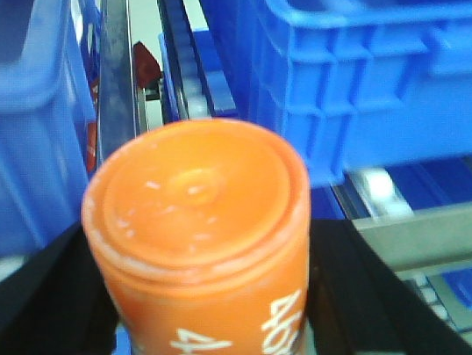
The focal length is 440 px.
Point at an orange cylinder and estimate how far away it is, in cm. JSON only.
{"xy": [196, 212], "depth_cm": 8.4}
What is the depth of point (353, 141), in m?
0.379
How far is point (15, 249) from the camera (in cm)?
32.4
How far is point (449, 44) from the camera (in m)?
0.311
